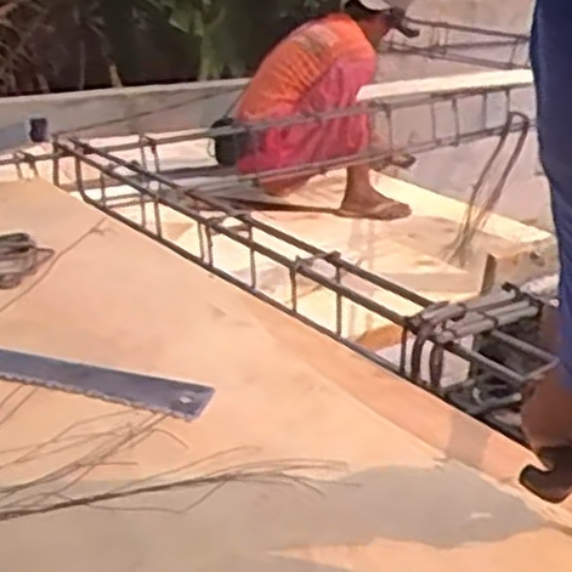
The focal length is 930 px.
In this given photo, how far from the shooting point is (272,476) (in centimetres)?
69.5

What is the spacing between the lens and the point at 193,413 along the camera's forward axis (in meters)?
0.778

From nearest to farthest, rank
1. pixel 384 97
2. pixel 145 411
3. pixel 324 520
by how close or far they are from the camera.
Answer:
pixel 324 520 → pixel 145 411 → pixel 384 97

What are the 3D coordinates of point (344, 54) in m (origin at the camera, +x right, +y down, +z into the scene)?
(0.168, -0.671, 2.758)

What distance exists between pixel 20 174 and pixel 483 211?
1.239m

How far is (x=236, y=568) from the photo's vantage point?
1.983ft

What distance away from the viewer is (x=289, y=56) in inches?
106.93

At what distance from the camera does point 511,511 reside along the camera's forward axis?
2.247ft

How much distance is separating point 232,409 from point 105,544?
20.6 centimetres

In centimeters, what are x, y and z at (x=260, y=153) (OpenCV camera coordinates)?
(-7.1, -36.3, 259.0)

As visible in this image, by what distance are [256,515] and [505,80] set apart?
62.45 inches

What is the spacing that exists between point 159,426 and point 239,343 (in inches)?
7.83

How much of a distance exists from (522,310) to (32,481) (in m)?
0.503

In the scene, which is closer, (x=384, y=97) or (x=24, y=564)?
(x=24, y=564)

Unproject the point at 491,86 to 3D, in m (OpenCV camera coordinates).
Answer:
(0.437, -0.423, 2.033)

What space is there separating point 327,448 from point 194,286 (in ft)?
1.181

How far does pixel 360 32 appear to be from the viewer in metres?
2.791

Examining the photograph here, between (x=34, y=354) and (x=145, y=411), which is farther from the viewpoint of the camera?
(x=34, y=354)

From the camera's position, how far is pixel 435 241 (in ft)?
8.695

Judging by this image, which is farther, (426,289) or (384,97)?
(426,289)

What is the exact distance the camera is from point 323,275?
1.037m

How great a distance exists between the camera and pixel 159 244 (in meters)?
1.161

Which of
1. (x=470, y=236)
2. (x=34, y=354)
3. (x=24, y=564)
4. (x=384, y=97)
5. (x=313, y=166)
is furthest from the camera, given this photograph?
(x=313, y=166)
